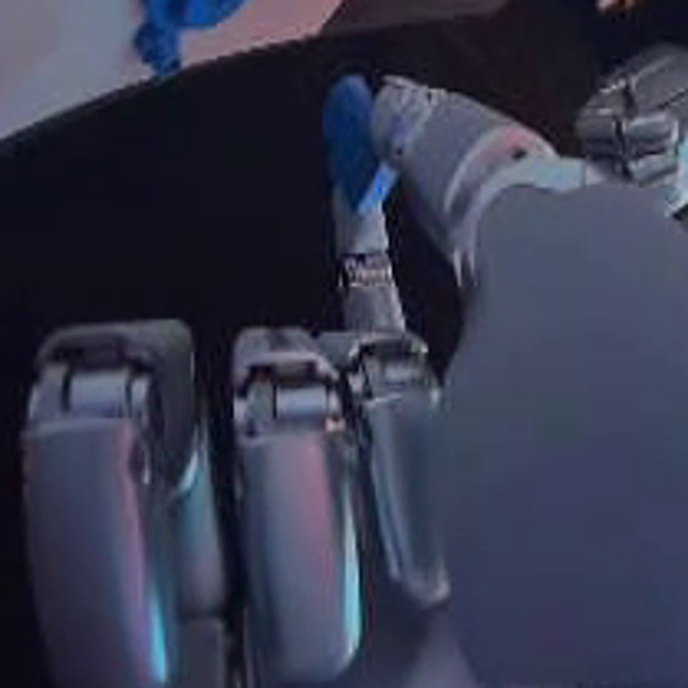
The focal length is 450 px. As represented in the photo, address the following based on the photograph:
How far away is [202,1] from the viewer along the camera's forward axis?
17.3 centimetres

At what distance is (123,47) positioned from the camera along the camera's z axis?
191 millimetres

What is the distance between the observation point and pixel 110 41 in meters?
0.181

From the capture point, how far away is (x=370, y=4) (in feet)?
1.085
